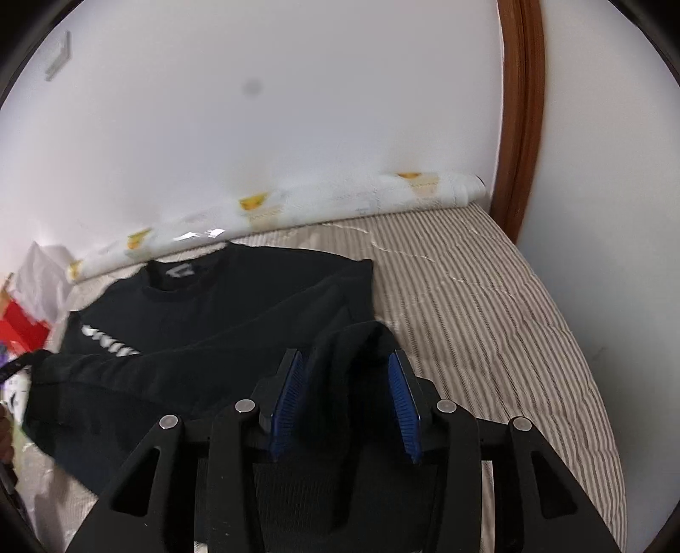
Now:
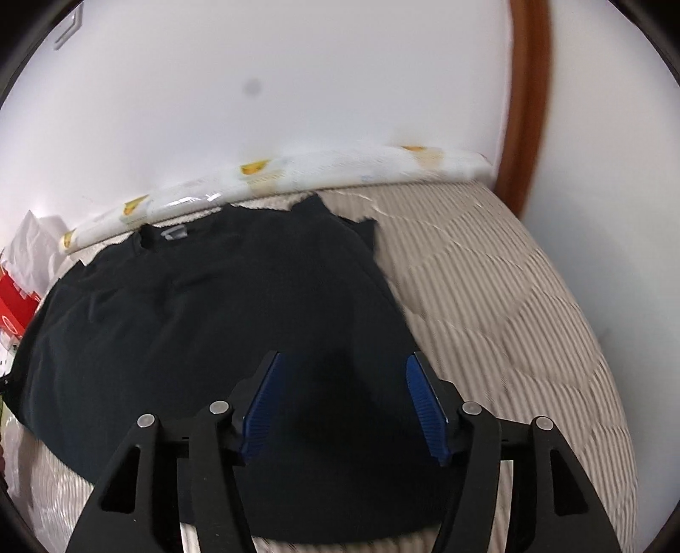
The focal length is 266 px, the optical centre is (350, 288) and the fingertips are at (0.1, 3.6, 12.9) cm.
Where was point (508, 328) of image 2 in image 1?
[499, 364]
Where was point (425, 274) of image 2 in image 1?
[420, 313]
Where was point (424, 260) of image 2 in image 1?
[419, 298]
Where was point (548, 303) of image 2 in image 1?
[540, 333]
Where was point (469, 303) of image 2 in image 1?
[462, 340]
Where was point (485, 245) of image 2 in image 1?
[480, 276]
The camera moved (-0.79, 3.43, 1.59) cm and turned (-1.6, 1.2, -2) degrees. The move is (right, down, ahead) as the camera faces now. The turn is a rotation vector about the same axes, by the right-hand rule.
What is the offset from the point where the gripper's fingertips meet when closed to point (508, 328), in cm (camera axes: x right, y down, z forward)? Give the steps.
In image 1: (499, 364)
Lens distortion: too large to triangulate
Depth ≈ 20.7 cm
Right of the camera ≈ 14.3 cm
Down from the camera ≈ 3.6 cm
Offset = (right, down, depth) - fingertips = (14.3, 3.6, 20.7) - (0.1, 3.6, 12.9) = (14.2, 0.0, 7.8) cm
Is that point where the fingertips would close? no
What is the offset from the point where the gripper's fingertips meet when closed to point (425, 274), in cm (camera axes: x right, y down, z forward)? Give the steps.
In image 1: (420, 313)
Lens distortion: small
With the camera's turn undone = (420, 313) rotated by (1.6, -1.2, 2) degrees = (413, 308)
Disparity in y = 308 - 274 = 34 px
Pixels from centre = 308 - 288 = 20 px
Depth = (focal length * move down - pixels from centre * move ahead) / disparity = (266 * 3.43 - 20 * 1.59) / 34 = (912.38 - 31.8) / 34 = 880.58 / 34 = 25.9 cm
Right of the camera ≈ 7.6 cm
Down from the camera ≈ -1.5 cm
Offset = (right, down, depth) - fingertips = (7.6, -1.5, 25.9) - (0.1, 3.6, 12.9) = (7.5, -5.1, 13.0) cm
Is that point where the fingertips would close? no
